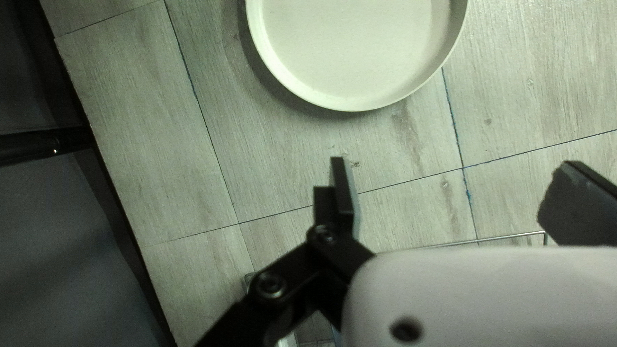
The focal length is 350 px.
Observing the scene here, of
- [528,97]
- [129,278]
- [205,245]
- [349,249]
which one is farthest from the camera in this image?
[129,278]

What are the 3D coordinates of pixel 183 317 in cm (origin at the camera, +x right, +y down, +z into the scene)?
(-18.6, 21.8, 52.4)

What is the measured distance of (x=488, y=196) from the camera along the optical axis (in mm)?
445

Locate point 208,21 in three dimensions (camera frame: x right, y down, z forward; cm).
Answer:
(-12.3, -19.1, 43.4)

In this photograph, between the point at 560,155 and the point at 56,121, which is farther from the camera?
the point at 56,121

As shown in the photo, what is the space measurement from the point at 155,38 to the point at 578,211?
47.2 cm

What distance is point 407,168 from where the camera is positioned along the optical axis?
1.467 feet

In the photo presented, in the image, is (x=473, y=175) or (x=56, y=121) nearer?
(x=473, y=175)

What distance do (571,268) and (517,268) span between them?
0.012 meters

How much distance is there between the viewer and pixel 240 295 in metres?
0.507

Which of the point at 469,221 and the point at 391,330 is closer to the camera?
the point at 391,330

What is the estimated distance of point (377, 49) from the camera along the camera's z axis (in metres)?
0.419

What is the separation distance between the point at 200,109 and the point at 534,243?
0.471 meters

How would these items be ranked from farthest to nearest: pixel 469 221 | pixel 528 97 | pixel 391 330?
pixel 469 221
pixel 528 97
pixel 391 330

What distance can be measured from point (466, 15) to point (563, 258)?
0.408 metres

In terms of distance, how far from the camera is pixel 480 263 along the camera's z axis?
77 millimetres

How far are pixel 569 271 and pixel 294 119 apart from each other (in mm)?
390

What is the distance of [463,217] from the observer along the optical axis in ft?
1.486

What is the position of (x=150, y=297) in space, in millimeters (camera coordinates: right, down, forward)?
(-242, 192, 537)

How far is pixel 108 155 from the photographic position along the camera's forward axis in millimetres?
484

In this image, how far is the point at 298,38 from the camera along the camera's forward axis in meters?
0.423

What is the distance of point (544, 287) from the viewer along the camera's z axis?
7.2cm

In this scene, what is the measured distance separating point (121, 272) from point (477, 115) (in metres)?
0.549
